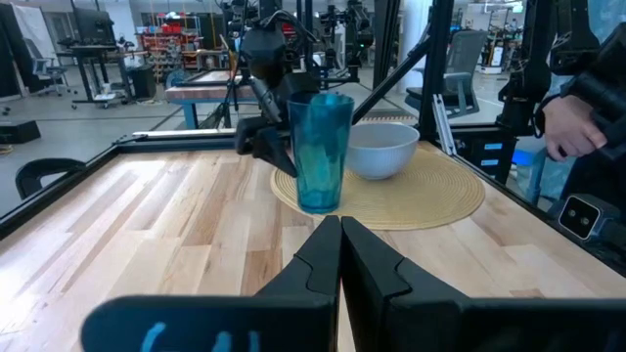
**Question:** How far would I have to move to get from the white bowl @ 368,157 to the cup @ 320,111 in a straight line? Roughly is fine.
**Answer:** ~15 cm

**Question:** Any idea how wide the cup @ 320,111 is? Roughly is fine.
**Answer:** Approximately 7 cm.

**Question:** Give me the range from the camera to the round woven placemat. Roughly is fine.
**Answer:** Somewhere near 51 cm.

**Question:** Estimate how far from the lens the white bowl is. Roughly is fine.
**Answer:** That's 53 cm.

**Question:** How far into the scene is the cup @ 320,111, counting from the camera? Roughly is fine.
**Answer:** Depth: 41 cm.

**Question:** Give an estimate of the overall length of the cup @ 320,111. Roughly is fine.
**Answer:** Around 17 cm long.

